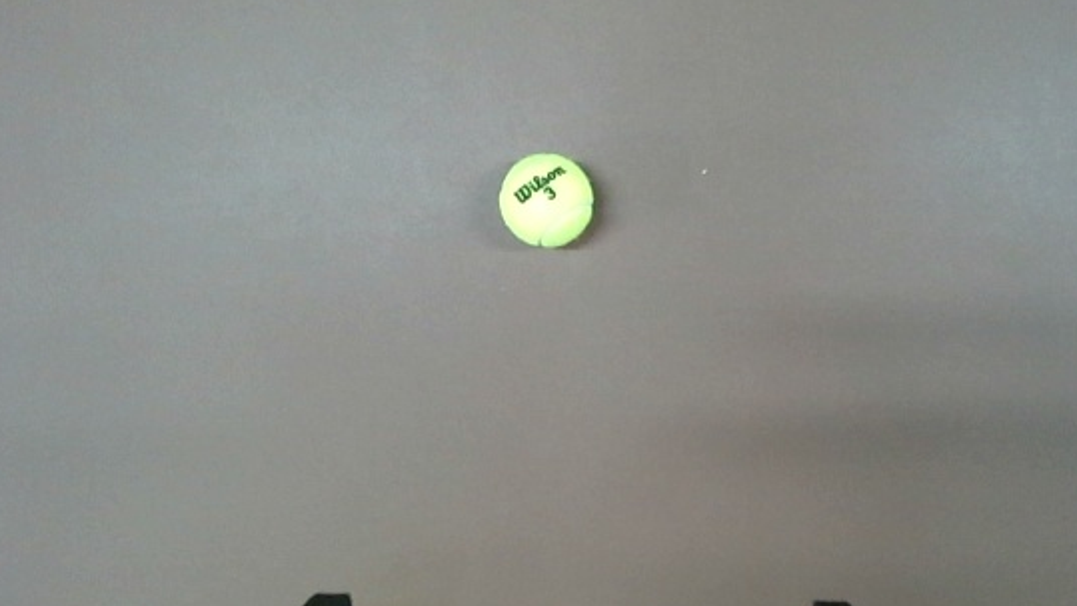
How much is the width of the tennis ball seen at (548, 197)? 6.6 cm.
